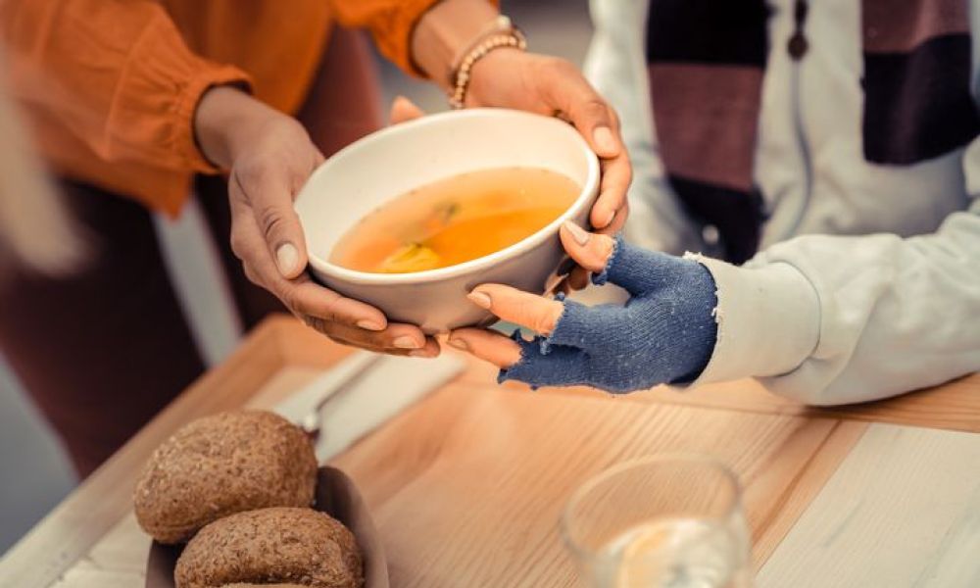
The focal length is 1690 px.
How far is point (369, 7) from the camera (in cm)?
105.5
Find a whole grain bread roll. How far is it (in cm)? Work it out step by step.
Position in the image: (223, 473)
Endpoints: (133, 503), (310, 444)
Size in the image = √((310 - 133)² + (503 - 444)²) = 187 px
Physical size ≈ 9.0 cm
Distance = focal length × physical size / size in the image = 1690 × 9.0 / 187 = 81.3 cm
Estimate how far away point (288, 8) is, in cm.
118.4
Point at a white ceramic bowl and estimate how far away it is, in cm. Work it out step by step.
Position in the image: (428, 165)
Endpoints: (308, 250), (596, 159)
Size in the image = √((596 - 308)² + (250 - 159)²) = 302 px
Physical size ≈ 15.5 cm
Distance = focal length × physical size / size in the image = 1690 × 15.5 / 302 = 86.7 cm
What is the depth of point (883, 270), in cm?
85.3
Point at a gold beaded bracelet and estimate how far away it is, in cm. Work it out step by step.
Position in the image: (481, 51)
Endpoints: (449, 104), (513, 24)
Size in the image = √((513 - 449)² + (104 - 24)²) = 102 px
Physical size ≈ 6.0 cm
Distance = focal length × physical size / size in the image = 1690 × 6.0 / 102 = 99.4 cm
